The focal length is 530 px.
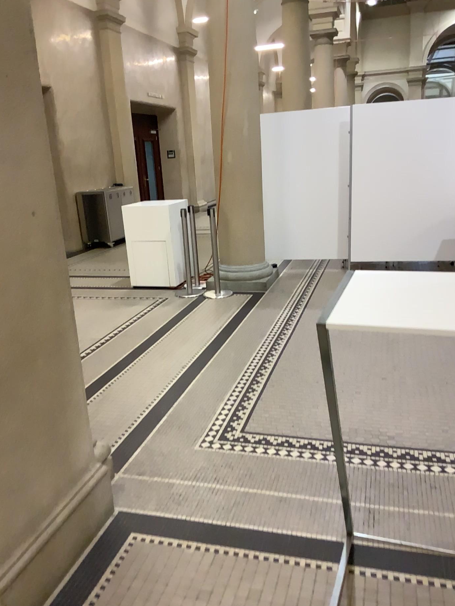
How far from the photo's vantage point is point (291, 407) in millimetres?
3206

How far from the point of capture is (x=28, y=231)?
183 centimetres

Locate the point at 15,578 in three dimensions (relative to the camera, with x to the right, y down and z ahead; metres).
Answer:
(-0.70, 0.92, 1.77)

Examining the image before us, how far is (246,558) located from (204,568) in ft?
0.54

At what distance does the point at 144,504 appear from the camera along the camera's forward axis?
241 centimetres

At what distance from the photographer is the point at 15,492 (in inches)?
70.7

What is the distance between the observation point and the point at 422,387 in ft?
11.0

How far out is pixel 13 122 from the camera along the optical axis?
67.8 inches

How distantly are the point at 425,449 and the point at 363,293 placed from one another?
4.91ft

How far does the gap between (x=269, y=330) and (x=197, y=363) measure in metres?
0.85

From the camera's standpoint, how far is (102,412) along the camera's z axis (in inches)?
128

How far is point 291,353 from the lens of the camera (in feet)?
13.3

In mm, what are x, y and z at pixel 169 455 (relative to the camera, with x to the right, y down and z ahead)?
(-305, 803, 2802)

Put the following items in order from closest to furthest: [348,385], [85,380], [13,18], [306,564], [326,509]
[13,18] → [306,564] → [326,509] → [348,385] → [85,380]

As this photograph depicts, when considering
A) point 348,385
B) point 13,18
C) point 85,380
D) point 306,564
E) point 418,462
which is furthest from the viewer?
point 85,380

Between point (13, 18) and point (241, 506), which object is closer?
point (13, 18)

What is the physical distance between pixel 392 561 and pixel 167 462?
1204 millimetres

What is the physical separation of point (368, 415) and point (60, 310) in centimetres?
191

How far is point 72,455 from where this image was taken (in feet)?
6.98

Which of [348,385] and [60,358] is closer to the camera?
[60,358]

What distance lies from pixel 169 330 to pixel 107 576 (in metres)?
2.82

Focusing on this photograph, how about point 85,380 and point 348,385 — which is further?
point 85,380

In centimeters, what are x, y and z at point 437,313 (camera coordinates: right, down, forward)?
(55, 3, 138)
